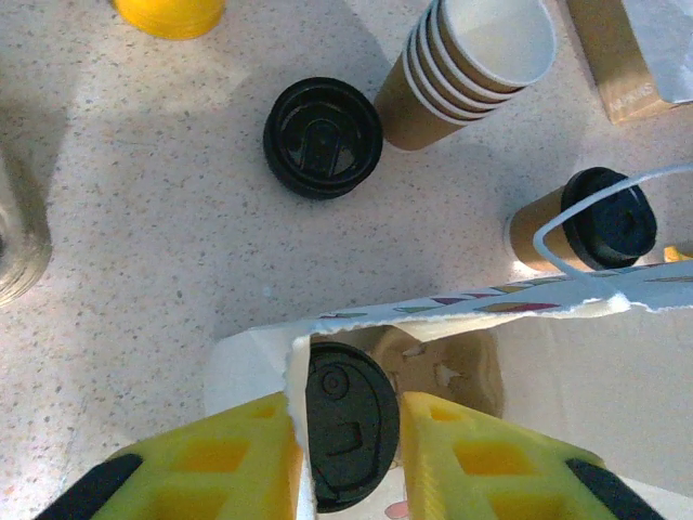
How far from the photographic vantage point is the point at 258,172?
1.128ft

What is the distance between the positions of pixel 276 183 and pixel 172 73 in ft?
0.39

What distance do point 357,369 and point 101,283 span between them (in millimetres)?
192

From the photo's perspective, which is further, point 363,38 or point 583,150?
point 583,150

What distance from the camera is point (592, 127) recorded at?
0.50 metres

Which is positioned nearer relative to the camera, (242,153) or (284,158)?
(284,158)

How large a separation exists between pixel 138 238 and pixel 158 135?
0.08m

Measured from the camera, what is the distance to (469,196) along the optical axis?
41.5 centimetres

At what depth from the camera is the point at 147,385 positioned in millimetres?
290

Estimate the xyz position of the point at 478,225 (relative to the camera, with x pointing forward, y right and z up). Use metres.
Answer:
(0.413, 0.129, 0.033)

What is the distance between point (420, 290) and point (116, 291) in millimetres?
243

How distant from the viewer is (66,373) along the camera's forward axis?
0.28 meters

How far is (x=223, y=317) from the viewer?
316 millimetres

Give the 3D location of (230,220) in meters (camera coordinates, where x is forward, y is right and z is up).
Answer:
(0.329, -0.091, 0.030)

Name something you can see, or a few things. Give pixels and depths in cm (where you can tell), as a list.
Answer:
- tan pulp tray (443, 368): 32.8 cm
- white bag (606, 368)

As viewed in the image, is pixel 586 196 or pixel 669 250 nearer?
pixel 586 196

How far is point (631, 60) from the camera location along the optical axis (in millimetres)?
466

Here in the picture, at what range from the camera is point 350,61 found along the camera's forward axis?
39.3 centimetres
